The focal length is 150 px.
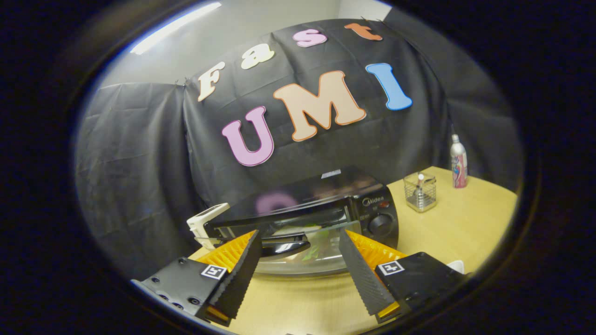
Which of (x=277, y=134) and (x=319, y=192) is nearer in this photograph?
(x=319, y=192)

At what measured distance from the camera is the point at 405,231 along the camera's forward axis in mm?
292

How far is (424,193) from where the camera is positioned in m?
0.318

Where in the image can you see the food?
(319, 239)

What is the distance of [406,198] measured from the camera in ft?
1.347

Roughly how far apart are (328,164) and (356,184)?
45.2cm

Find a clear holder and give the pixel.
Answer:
(420, 191)

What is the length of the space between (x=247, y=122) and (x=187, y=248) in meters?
0.911

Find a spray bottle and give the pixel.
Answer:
(459,164)

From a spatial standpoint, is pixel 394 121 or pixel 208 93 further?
pixel 208 93

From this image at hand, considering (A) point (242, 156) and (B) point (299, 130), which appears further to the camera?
(A) point (242, 156)

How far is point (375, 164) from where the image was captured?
62.9 centimetres

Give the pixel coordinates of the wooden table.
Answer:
(466, 223)

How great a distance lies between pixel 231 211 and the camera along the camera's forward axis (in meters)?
0.296

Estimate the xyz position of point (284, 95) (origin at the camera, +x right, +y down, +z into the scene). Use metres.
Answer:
(-0.080, -0.425, 0.627)

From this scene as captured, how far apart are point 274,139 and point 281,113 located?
14.7 cm

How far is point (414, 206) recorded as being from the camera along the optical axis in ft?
1.167

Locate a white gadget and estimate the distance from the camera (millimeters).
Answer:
(199,221), 465 millimeters

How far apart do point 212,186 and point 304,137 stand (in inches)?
25.98

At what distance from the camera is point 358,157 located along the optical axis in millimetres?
638

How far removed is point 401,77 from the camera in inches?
18.98

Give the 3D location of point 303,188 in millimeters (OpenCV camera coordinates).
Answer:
(4, 35, 316)
